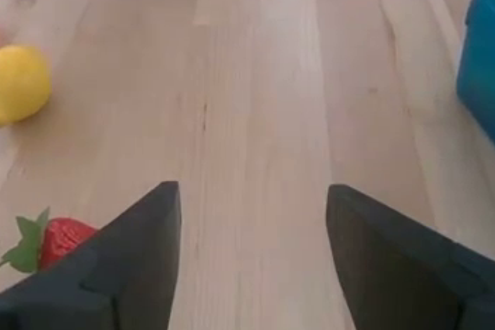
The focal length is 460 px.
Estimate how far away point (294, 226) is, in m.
0.233
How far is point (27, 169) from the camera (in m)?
0.273
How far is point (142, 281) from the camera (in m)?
0.068
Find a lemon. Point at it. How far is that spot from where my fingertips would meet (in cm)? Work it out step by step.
Where the fingertips would meet: pixel (253, 217), depth ≈ 10.9 cm
Lemon: pixel (14, 72), depth ≈ 27.7 cm
Forward = object depth − fingertip depth = 27.7 − 10.9 = 16.8 cm
Right of the fingertips ≈ -12.8 cm
Down from the fingertips ≈ -5.9 cm
Straight-line distance = √(forward² + right² + down²) = √(16.8² + (-12.8)² + (-5.9)²) = 21.9 cm
